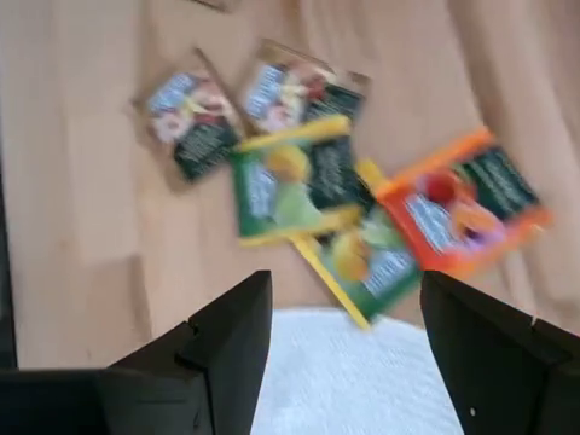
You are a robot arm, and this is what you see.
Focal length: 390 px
Tell me which is closer to the gripper's fingertips, the green packet at column 294, row 163 or the brown cinnamon-apple tea packet at column 297, row 91.
Options: the brown cinnamon-apple tea packet | the green packet
Answer:
the green packet
fingertips short of the orange packet at column 460, row 201 after moving the gripper 3 inches forward?
Options: Yes | No
Answer:
Yes
which direction does the orange packet at column 460, row 201 have to move sideways to be centered in the pic?
Options: right | left
Answer:
left
Should the orange packet at column 460, row 201 go down or up in the frame in order to reach the brown cinnamon-apple tea packet at column 297, row 91?
Options: up | down
Answer:
up
